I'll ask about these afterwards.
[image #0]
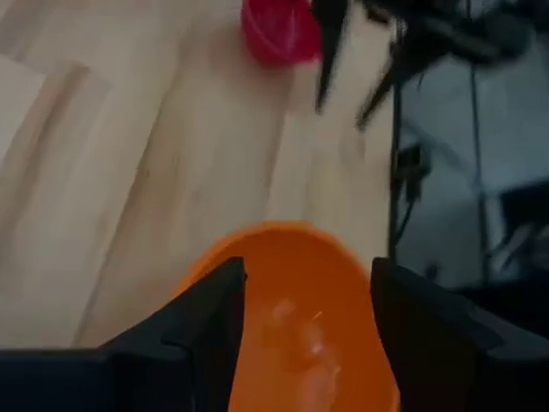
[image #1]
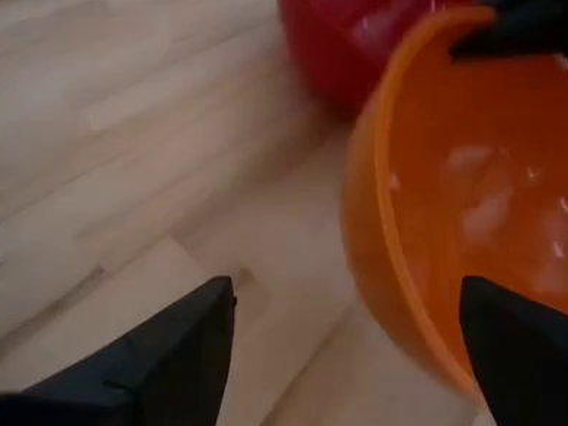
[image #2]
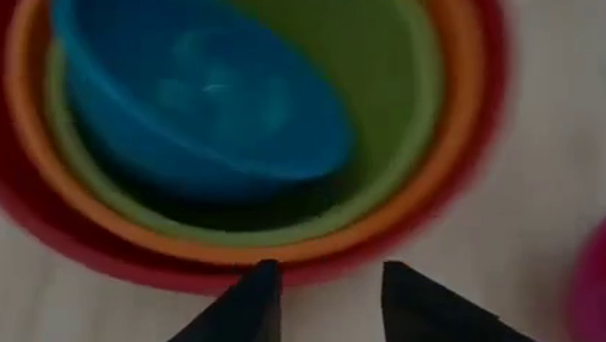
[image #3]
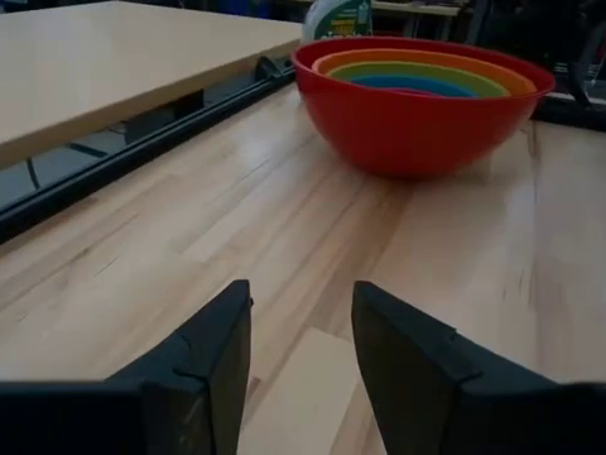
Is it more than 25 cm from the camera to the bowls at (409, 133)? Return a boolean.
True
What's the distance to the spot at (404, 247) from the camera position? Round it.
About 35 cm
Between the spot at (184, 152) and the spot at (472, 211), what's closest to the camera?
The spot at (472, 211)
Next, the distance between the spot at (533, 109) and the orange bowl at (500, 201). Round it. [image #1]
About 6 cm
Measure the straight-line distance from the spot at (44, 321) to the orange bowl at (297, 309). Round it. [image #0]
About 22 cm
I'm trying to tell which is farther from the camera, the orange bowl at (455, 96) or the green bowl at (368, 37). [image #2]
The green bowl
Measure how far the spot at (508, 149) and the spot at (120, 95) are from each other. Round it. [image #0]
About 174 cm
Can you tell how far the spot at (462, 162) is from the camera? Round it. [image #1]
About 30 cm
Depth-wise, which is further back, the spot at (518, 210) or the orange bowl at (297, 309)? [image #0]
The spot at (518, 210)
